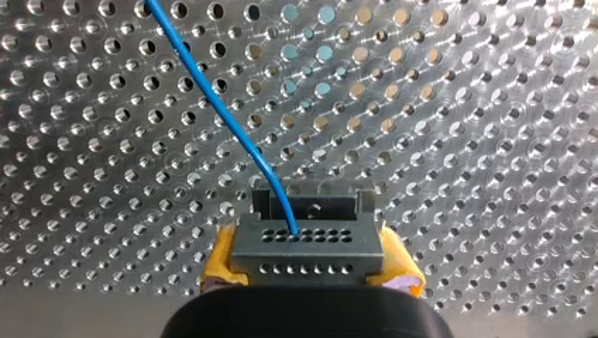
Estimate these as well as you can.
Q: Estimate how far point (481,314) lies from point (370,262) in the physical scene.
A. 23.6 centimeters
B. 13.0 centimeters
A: A
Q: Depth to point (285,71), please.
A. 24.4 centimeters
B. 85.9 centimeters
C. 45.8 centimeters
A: A
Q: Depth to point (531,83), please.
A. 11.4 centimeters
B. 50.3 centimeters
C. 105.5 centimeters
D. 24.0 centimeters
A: D
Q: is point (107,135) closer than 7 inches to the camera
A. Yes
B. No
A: B
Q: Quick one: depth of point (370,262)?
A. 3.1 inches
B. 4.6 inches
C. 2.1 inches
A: B
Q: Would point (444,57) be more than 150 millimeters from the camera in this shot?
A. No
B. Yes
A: B
